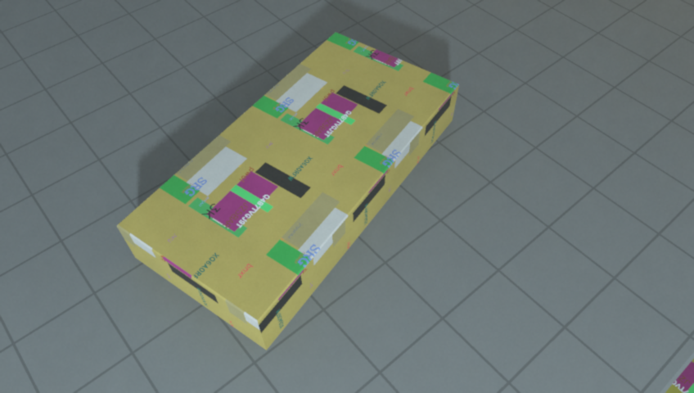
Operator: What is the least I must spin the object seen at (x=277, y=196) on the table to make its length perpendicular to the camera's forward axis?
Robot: Approximately 55°.
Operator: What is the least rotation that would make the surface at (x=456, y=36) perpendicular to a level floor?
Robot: Approximately 90°.
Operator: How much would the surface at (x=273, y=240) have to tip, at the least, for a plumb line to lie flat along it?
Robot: Approximately 90°.
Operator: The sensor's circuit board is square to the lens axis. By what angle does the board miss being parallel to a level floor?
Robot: Approximately 37°.
